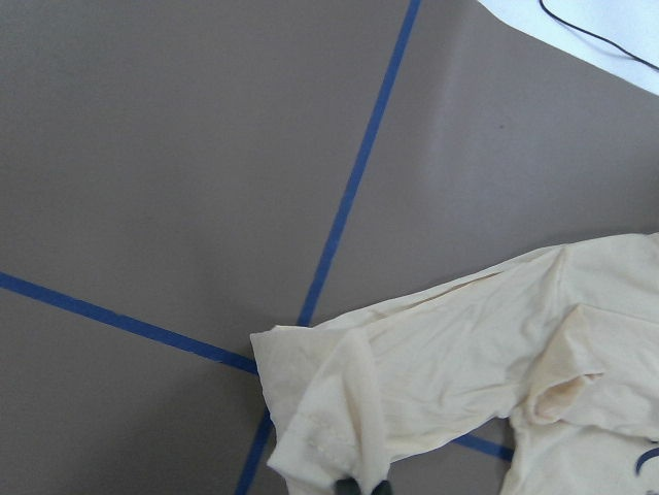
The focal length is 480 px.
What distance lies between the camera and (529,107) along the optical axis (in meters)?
0.479

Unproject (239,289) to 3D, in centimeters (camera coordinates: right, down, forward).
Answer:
(-7.1, 3.0, 37.6)

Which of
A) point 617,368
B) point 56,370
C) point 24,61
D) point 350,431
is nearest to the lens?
point 350,431

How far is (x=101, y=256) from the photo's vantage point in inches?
14.16

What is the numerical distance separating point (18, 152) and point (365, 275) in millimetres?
286

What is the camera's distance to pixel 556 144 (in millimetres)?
476

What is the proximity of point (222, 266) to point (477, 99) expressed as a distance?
0.292m

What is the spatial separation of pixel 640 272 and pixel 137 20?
51.4 centimetres

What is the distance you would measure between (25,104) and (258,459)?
326 mm

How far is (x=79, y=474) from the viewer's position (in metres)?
0.323

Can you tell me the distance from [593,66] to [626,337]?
0.936ft

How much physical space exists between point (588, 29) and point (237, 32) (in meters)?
0.515

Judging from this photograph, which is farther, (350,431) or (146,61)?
(146,61)

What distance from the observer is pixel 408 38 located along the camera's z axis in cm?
46.5

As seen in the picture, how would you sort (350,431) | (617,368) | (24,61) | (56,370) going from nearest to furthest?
(350,431), (56,370), (24,61), (617,368)

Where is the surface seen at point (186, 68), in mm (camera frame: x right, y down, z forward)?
(-122, -155, 408)

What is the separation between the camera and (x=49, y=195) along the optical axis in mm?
361

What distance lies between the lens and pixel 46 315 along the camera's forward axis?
342 mm

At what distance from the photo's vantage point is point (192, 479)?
33.7 cm

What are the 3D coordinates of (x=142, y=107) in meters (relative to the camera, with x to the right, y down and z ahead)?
(-0.153, -0.117, 0.393)

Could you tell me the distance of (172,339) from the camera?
1.170 ft

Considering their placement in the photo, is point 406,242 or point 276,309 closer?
point 276,309

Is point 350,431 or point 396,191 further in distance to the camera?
point 396,191
